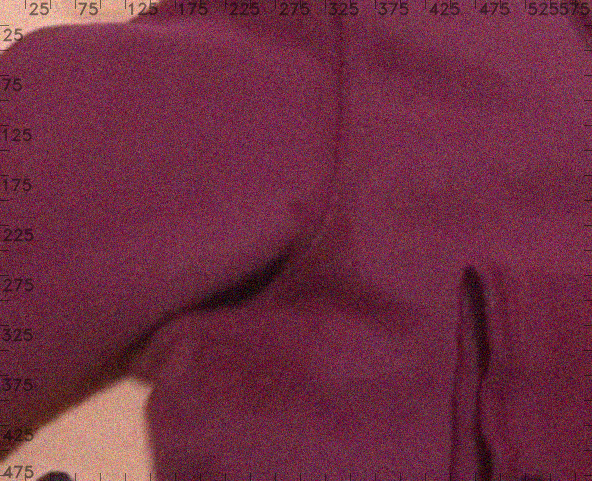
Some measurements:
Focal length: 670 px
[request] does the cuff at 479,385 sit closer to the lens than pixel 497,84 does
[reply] yes
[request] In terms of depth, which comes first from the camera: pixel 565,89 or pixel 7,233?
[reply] pixel 7,233
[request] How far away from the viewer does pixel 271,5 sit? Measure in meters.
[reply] 0.252 m
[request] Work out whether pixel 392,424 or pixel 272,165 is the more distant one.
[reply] pixel 272,165
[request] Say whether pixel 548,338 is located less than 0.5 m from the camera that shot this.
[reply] yes
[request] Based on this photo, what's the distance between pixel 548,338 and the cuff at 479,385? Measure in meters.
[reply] 0.030 m
